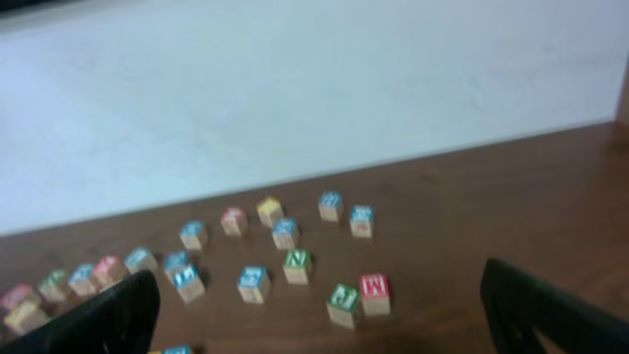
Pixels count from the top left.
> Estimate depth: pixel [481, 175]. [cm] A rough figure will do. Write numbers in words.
fifty-three centimetres
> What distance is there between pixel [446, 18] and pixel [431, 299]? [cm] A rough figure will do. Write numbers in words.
forty-two centimetres
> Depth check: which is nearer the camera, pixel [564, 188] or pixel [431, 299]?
pixel [431, 299]
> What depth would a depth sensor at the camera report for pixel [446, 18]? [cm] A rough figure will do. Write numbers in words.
fifty centimetres
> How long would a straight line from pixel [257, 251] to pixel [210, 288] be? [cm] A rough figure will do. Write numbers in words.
eight centimetres
